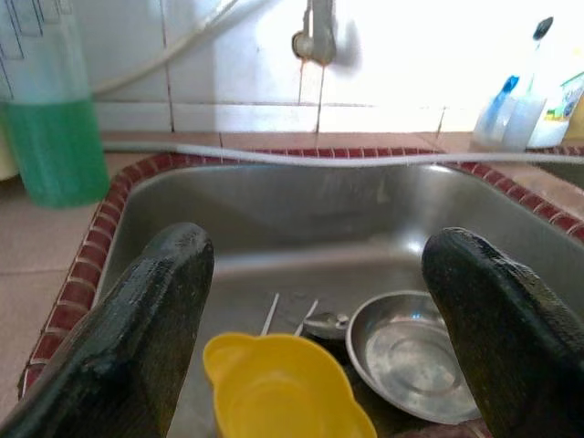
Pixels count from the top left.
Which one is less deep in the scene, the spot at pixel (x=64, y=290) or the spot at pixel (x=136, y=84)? The spot at pixel (x=64, y=290)
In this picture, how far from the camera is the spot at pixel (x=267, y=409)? 29 cm
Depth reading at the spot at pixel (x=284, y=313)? 42 cm
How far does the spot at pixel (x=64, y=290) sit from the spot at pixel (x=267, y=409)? 18 cm
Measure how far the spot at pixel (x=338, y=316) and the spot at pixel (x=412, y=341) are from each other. 8 cm
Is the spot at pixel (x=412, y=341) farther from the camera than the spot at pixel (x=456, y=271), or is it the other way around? The spot at pixel (x=412, y=341)
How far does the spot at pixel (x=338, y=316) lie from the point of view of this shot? 42 cm
